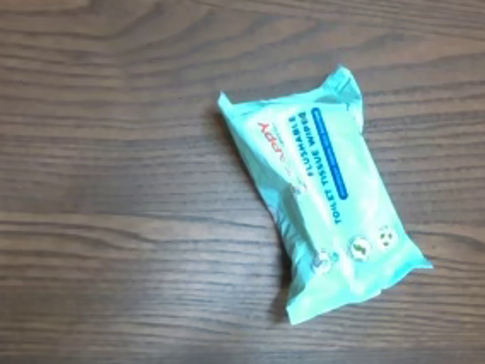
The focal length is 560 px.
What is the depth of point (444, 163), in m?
0.341
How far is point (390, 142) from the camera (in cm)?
33.3
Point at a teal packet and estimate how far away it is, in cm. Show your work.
Location: (298, 130)
Opposite edges: (295, 95), (363, 299)
Size in the image = √((363 − 295)² + (299 − 95)²) = 215 px
Real size ≈ 11.3 cm
Depth = focal length × real size ÷ size in the image = 560 × 11.3 ÷ 215 = 29.4 cm
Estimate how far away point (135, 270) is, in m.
0.289
